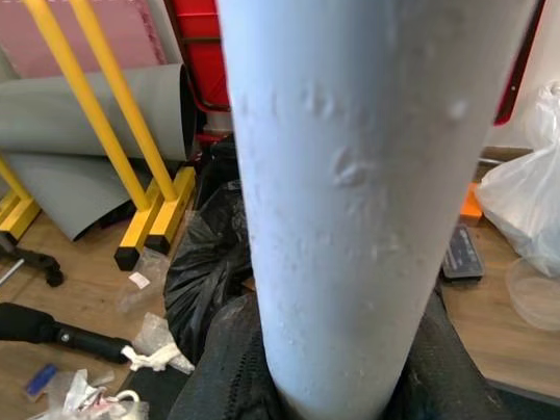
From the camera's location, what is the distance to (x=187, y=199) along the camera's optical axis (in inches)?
50.18

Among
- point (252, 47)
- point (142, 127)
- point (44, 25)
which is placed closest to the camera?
point (252, 47)

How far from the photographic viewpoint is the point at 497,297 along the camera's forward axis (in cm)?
92.7

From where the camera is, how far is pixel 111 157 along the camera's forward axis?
106.6 cm

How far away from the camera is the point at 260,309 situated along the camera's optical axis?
6.7cm

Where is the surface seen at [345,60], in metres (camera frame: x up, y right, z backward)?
(0.015, 0.007, -0.042)

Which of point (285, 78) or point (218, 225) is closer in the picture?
point (285, 78)

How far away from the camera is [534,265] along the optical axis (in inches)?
37.15

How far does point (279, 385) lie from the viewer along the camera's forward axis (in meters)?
0.068

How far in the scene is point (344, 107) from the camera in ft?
0.144

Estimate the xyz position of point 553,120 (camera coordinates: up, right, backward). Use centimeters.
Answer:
(20.1, 61.0, -93.1)

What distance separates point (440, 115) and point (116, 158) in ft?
3.681

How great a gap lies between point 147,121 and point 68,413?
2.225 ft

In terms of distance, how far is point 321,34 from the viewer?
0.136 ft

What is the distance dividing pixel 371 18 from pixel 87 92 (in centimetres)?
103.3

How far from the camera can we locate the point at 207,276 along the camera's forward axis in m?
0.807

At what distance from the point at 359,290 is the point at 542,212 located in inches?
40.68

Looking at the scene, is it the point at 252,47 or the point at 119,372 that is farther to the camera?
the point at 119,372

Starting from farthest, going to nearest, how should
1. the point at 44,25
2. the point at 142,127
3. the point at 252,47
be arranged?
the point at 142,127
the point at 44,25
the point at 252,47

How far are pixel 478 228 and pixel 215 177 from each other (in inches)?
25.92

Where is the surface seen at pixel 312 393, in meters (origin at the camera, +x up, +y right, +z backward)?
(-0.028, 0.005, -0.066)

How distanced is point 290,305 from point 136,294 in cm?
105.0

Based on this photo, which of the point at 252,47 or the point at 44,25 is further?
the point at 44,25
